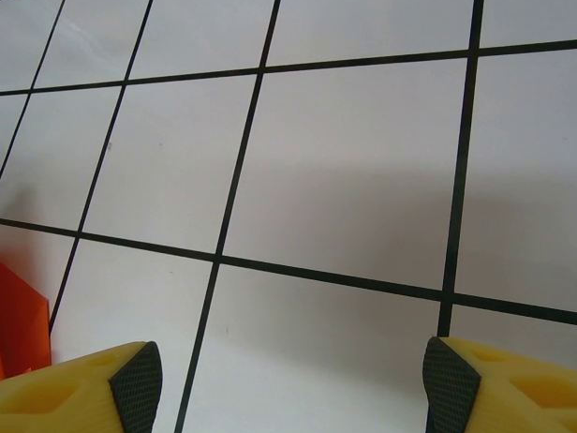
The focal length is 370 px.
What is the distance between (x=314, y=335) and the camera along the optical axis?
5.77 inches

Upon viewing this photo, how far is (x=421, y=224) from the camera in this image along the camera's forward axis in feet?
0.468

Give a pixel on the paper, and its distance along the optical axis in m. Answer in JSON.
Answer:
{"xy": [13, 318], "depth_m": 0.217}

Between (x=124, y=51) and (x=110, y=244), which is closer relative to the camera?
(x=110, y=244)

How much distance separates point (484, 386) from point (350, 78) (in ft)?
0.467

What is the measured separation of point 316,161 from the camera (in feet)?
0.549

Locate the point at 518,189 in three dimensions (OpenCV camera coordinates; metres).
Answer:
(0.083, -0.010, 0.133)

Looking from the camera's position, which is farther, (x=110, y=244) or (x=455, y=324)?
(x=110, y=244)

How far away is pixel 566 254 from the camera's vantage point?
4.81 inches

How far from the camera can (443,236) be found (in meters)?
0.138

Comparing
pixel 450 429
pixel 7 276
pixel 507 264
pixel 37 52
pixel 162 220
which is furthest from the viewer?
pixel 37 52

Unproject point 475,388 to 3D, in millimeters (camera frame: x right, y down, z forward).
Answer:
(35, 33, 69)

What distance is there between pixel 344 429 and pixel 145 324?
0.104 m

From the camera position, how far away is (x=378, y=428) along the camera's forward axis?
0.129 m

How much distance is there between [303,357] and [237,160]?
97 millimetres

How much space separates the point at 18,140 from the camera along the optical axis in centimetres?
26.6

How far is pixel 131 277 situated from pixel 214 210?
58 millimetres

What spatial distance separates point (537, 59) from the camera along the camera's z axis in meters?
0.143
